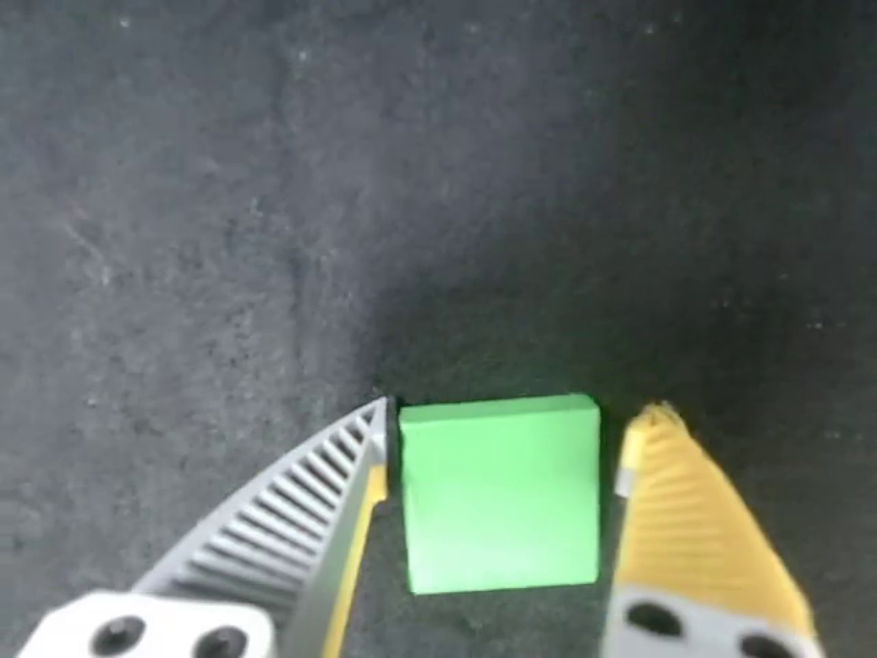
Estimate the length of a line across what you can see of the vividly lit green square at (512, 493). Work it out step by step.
Real size ≈ 4.0 cm
Edges: (403, 500), (598, 488)
Size in the image = √((598 − 403)² + (500 − 488)²) = 195 px
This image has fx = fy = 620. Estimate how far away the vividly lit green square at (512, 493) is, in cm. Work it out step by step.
Depth = focal length × real size ÷ size in the image = 620 × 4.0 ÷ 195 = 12.7 cm
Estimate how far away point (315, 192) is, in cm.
12.2
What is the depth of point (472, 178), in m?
0.12
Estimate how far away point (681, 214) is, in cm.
12.1
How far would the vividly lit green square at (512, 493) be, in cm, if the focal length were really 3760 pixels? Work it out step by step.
Depth = focal length × real size ÷ size in the image = 3760 × 4.0 ÷ 195 = 77.1 cm
